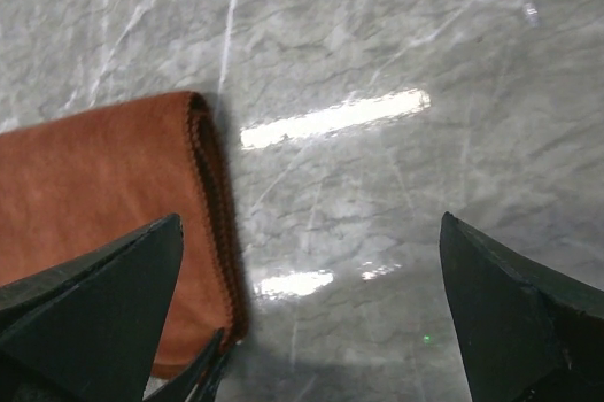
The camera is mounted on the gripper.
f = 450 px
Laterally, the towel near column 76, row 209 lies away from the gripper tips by 16.9 cm to the left.
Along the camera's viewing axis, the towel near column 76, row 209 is 31.3 cm out.
